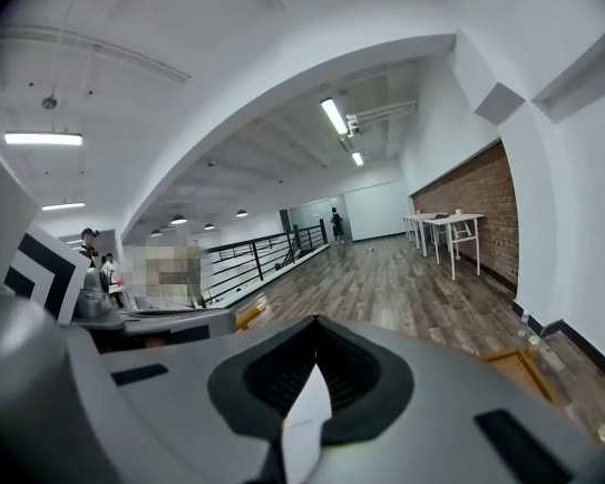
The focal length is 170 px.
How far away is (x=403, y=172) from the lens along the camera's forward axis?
4569 millimetres

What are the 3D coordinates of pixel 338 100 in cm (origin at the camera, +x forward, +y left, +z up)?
(236.1, -58.1, 245.6)

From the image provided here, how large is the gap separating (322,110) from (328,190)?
2740 millimetres

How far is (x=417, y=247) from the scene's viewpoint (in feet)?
11.22

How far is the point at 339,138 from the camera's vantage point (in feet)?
11.20

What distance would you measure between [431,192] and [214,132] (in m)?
4.11

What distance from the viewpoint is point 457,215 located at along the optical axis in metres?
1.82

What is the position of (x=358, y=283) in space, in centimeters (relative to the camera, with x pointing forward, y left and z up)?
(247.7, -84.9, -65.0)

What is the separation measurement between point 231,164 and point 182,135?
230.0 cm

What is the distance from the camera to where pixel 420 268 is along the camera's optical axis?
2.31 m

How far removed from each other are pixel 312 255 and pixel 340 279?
245.8 centimetres

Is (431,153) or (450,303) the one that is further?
(431,153)

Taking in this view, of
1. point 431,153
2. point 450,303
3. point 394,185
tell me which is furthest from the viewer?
point 394,185

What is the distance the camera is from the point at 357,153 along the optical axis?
4288 millimetres

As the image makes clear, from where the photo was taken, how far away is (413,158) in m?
3.34

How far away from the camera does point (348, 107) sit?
259.3cm

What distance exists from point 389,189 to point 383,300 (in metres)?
4.29

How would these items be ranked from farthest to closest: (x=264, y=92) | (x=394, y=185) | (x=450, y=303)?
(x=394, y=185) → (x=450, y=303) → (x=264, y=92)

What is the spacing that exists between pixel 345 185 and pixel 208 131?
442.1 cm

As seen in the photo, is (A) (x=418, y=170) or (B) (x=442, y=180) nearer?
(B) (x=442, y=180)

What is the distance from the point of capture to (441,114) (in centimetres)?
144.3

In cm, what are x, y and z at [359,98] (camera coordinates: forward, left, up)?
(235.4, -97.9, 257.5)

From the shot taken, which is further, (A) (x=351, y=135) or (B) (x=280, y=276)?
(B) (x=280, y=276)
